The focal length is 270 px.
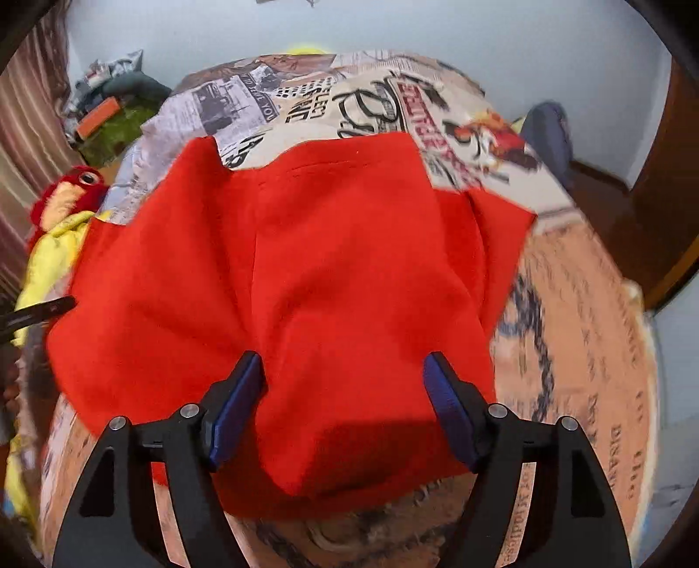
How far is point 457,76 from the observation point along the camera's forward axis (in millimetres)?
425

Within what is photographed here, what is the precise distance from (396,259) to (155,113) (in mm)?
1899

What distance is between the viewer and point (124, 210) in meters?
0.390

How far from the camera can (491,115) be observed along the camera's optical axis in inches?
13.37

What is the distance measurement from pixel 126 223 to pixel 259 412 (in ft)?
1.585

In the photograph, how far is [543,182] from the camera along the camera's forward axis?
0.855ft

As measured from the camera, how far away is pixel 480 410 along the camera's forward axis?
71mm

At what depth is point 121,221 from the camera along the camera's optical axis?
1.224 ft

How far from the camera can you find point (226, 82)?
1.384 feet

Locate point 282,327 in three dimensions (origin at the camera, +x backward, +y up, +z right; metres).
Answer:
(-0.112, -0.016, -0.025)

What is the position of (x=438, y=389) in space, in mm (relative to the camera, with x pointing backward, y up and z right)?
(-90, -37, 36)

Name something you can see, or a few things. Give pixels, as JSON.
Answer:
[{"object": "bed cover", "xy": [590, 328]}]

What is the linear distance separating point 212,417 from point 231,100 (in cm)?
56.4

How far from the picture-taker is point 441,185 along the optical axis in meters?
0.226

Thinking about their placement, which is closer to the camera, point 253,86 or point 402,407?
point 402,407

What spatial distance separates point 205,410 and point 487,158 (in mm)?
391

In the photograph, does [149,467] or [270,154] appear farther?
[270,154]

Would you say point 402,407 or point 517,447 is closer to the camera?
point 517,447
